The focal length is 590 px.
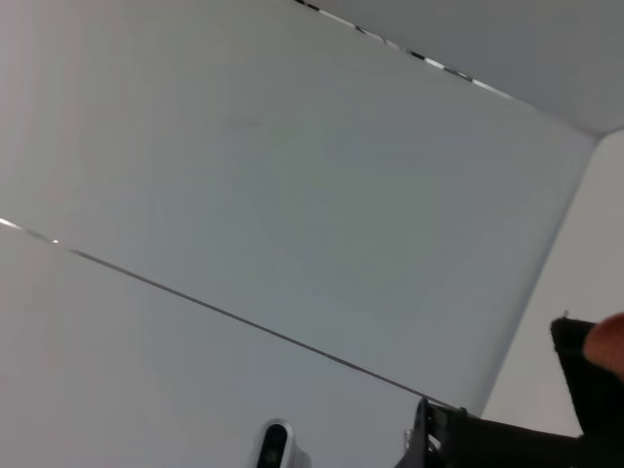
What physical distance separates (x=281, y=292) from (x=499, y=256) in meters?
0.291

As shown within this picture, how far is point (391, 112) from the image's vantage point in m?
0.771

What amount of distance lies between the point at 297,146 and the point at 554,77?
1.035ft

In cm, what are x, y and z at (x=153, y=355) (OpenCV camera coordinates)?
(-20.8, 15.1, 74.8)

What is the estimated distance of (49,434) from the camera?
0.736 meters

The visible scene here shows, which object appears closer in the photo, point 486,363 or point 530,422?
point 530,422

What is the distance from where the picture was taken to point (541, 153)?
78.3 centimetres

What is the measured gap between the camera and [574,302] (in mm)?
663

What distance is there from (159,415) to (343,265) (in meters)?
0.299

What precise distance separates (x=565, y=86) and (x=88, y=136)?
0.582m

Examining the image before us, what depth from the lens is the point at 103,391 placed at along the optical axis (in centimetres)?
74.3

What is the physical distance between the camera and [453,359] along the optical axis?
77.6cm

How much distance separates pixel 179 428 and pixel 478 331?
403 millimetres

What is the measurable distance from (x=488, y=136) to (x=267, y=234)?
31.7cm

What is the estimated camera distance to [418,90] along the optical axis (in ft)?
2.535

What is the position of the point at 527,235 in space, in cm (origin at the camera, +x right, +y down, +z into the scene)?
(27.6, 0.0, 78.2)

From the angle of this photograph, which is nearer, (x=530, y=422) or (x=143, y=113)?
(x=530, y=422)

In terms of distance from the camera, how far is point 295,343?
763 millimetres

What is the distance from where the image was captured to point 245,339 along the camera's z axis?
2.483 ft

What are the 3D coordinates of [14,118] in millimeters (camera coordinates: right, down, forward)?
(-377, -145, 739)
